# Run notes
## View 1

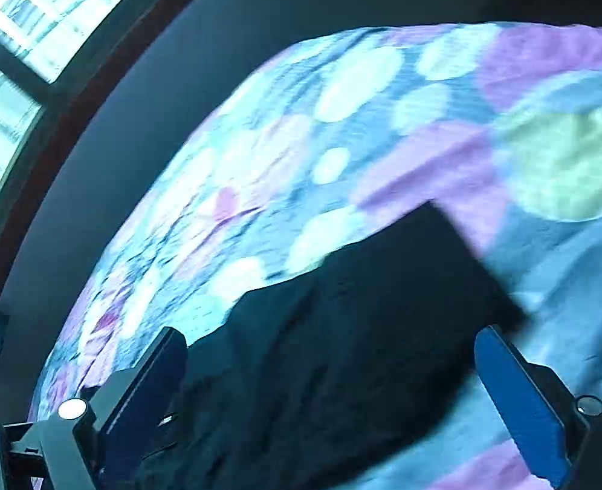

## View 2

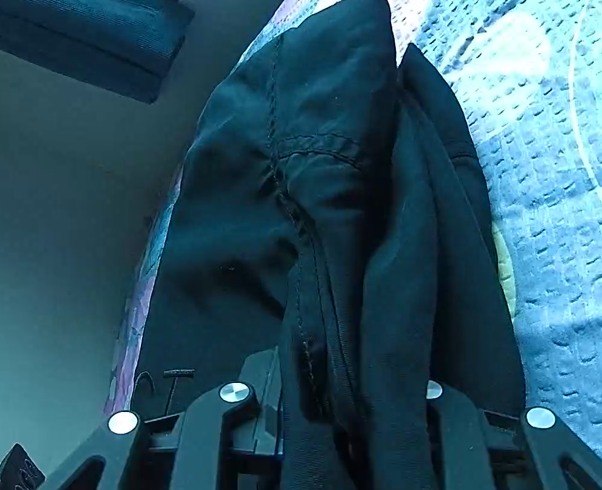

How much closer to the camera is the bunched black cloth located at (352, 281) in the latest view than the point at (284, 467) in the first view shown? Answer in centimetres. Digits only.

11.1

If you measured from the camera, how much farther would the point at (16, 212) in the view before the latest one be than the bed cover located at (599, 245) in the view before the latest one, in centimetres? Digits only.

62.2

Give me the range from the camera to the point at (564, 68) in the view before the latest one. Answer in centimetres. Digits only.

21.3

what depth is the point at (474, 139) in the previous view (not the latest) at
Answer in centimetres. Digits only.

24.8

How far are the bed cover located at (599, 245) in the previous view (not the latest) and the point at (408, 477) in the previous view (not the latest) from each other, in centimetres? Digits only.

15.5

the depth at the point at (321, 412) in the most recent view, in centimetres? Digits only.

8.4

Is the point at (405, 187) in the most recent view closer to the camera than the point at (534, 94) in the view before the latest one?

Yep

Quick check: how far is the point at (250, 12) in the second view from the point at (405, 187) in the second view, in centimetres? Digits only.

81.1

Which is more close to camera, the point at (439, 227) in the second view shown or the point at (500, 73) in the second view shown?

point at (439, 227) in the second view shown

